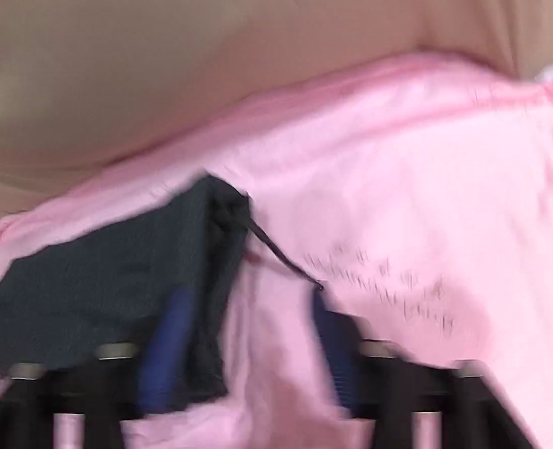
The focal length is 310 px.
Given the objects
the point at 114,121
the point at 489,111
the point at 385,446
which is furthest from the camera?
the point at 114,121

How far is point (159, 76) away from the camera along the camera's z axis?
9.32 inches

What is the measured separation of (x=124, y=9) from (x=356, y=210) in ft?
0.738

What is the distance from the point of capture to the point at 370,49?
264 mm

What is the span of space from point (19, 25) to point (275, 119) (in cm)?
25.8

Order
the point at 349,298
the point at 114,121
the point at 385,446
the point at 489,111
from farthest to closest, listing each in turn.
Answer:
the point at 114,121, the point at 489,111, the point at 349,298, the point at 385,446

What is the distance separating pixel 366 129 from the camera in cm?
25.3

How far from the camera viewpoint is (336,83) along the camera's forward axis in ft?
0.951

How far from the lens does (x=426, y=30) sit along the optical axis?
247 mm

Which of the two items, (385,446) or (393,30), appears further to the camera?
(393,30)

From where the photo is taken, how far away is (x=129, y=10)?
173mm

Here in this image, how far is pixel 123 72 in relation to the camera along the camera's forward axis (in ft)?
0.724

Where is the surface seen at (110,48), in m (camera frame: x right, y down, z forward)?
(-0.131, -0.142, 0.195)

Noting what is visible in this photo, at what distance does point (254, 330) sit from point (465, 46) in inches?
13.63

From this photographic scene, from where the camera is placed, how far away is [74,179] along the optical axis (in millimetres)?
326

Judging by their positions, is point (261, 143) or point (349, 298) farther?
point (261, 143)

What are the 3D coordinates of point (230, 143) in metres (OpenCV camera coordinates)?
(-0.045, -0.081, 0.302)

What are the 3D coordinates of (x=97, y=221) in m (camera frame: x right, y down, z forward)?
(-0.199, -0.002, 0.310)

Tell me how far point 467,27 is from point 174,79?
30.1cm

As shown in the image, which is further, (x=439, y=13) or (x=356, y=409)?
(x=439, y=13)

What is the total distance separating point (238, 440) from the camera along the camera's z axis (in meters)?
0.128

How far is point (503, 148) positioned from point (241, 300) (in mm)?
226

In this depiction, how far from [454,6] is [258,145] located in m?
0.249
